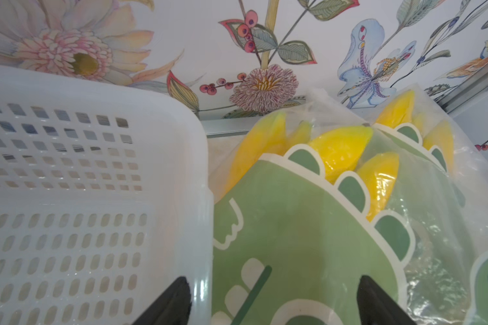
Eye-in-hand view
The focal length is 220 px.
> Tell me whether the white perforated basket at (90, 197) is left or right of the end effector.
Left, judging by the image.
> What forward distance along the approach axis separates the fingertips from the white perforated basket? (in m)
About 0.095 m along the axis.
